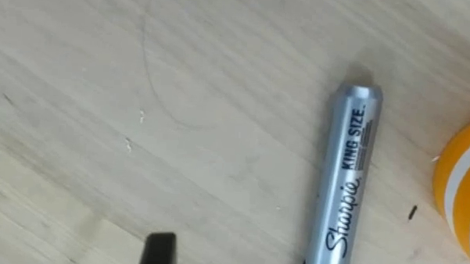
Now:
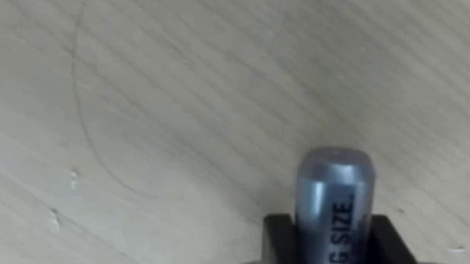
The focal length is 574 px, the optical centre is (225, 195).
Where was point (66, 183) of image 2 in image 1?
[137, 119]
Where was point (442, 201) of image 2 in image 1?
[396, 126]
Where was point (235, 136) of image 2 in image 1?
[250, 83]
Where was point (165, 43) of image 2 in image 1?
[202, 20]
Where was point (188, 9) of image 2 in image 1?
out of view
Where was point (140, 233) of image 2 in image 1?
[186, 155]
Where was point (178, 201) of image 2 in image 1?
[212, 131]
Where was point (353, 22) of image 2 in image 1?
[326, 2]
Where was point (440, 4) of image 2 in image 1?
out of view
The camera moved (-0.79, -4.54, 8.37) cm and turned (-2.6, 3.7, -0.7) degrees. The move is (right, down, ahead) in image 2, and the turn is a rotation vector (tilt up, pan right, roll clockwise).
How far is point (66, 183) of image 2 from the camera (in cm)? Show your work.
Match in image 1: (137, 119)
Lens distortion: small
With the camera's turn undone = (137, 119) rotated by (2.6, -3.7, 0.7) degrees = (99, 90)
Parallax in y = 90 - 183 = -93 px
Pixels from centre = 90 - 195 = -105 px
Depth = (focal length * move down - pixels from centre * move ahead) / parallax = (574 * (-4.54) - (-105) * 8.37) / (-93) = (-2605.96 - (-878.85)) / (-93) = -1727.11 / (-93) = 18.6 cm
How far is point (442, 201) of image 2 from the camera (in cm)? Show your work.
Match in image 1: (396, 126)
Lens distortion: small
With the camera's turn undone = (396, 126) rotated by (2.6, -3.7, 0.7) degrees = (358, 103)
Parallax in y = 103 - 201 = -98 px
Pixels from centre = 103 - 195 = -92 px
Depth = (focal length * move down - pixels from centre * move ahead) / parallax = (574 * (-4.54) - (-92) * 8.37) / (-98) = (-2605.96 - (-770.04)) / (-98) = -1835.92 / (-98) = 18.7 cm
